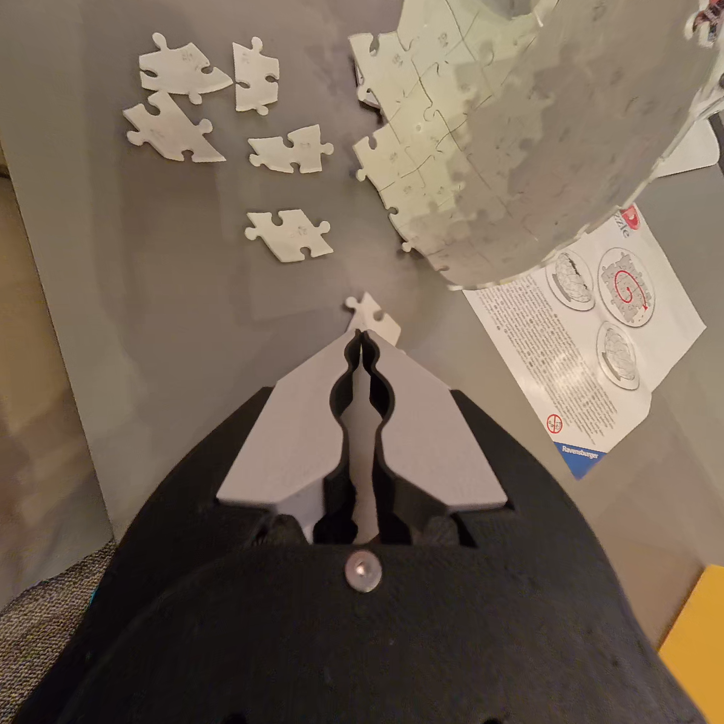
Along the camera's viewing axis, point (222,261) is 14 cm out.
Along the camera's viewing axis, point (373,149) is 17 cm out.
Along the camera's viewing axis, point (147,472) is 12 cm out.
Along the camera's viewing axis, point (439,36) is 14 cm out.
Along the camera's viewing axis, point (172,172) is 14 cm out.
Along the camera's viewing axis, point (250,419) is 8 cm out.
